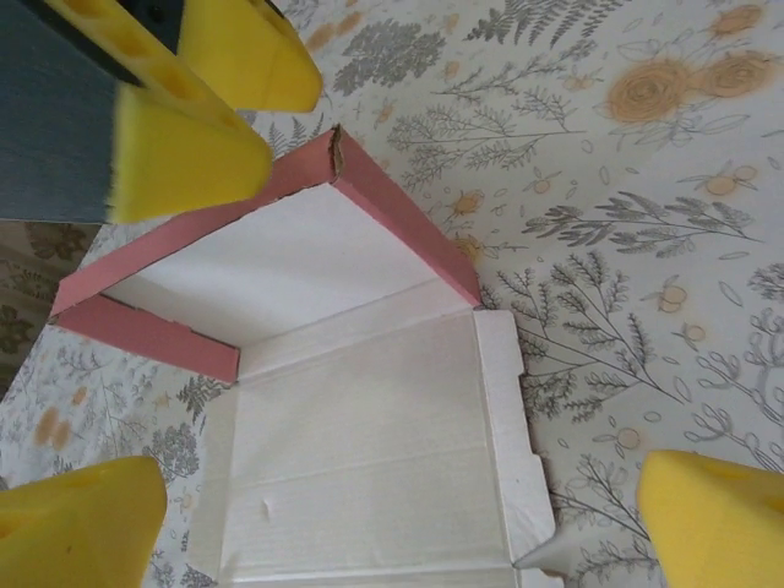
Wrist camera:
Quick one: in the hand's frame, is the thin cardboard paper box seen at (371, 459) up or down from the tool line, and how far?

The up/down move of the end effector in its own frame that lines it up with the thin cardboard paper box seen at (371, 459) is 12.7 centimeters down.

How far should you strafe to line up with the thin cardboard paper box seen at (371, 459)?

1.4 centimeters left to line up with the thin cardboard paper box seen at (371, 459).

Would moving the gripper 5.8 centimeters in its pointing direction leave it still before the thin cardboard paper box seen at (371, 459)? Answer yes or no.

Yes.

